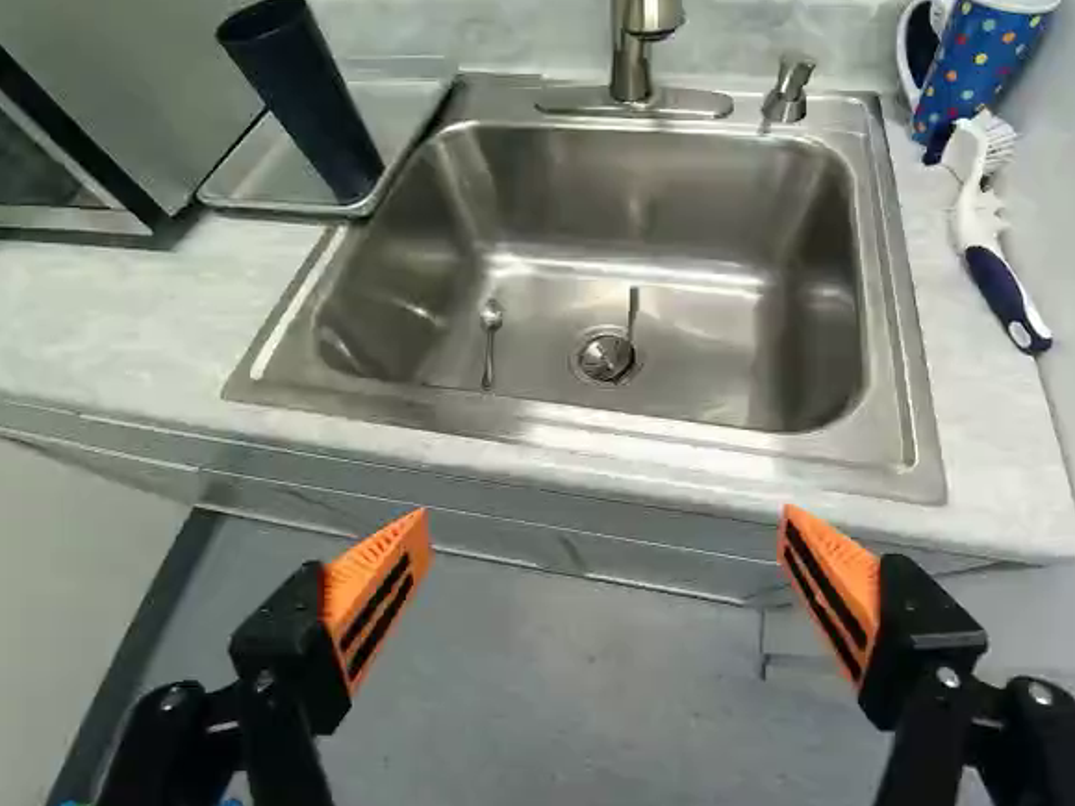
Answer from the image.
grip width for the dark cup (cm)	7.4
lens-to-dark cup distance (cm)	38.0
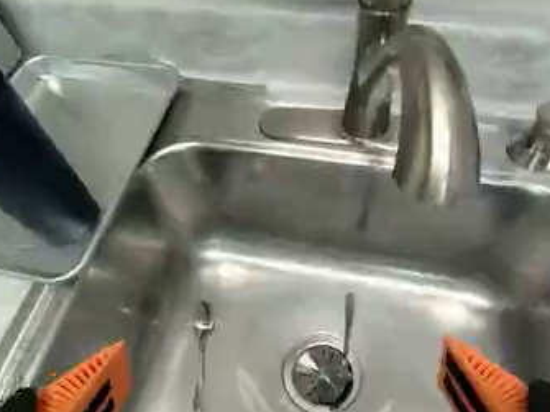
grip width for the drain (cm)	10.4
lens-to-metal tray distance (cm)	52.9
